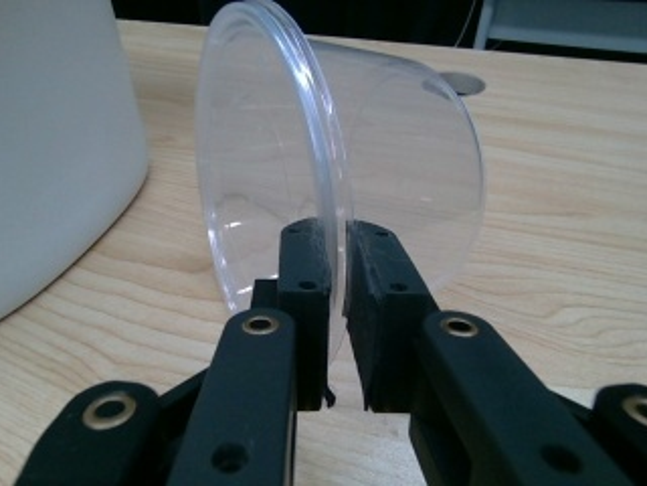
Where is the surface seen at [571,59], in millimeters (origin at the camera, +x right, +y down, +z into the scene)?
(217, -161, 396)

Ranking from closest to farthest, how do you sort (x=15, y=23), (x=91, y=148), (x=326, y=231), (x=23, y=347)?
(x=326, y=231) < (x=15, y=23) < (x=23, y=347) < (x=91, y=148)

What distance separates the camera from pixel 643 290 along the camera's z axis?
19.8 cm

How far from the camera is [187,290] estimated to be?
0.198m

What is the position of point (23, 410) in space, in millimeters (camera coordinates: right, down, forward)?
(-111, 62, 156)

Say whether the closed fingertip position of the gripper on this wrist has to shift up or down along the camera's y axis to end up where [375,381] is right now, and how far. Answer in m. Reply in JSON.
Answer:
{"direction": "down", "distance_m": 0.019}

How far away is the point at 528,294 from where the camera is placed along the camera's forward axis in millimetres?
196

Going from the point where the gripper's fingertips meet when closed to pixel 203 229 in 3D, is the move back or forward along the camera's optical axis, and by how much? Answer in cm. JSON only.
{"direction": "forward", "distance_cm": 11.7}

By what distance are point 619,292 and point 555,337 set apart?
43 millimetres

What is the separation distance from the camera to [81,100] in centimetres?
19.2

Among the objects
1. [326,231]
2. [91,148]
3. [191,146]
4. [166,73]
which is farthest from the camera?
[166,73]

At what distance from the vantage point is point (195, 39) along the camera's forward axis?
1.516 ft

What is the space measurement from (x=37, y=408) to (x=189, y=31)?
443mm

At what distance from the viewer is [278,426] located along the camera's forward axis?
5.2 cm

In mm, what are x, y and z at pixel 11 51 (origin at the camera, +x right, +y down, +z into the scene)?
(-114, -70, 153)

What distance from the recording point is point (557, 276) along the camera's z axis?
20.4 cm

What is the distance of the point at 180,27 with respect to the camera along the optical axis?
0.495 meters

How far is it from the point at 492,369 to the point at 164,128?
12.02 inches

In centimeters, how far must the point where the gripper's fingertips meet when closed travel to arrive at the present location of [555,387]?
10.7

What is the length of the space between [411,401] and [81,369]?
143mm

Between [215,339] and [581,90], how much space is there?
336 mm

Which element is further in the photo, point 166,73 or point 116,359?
point 166,73

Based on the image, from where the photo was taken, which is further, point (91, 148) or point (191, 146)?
point (191, 146)

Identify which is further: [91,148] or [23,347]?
[91,148]

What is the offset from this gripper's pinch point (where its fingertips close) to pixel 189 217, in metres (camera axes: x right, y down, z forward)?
(-0.076, -0.020, 0.125)

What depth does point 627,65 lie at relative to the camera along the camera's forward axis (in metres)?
0.383

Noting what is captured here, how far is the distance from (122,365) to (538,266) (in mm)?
187
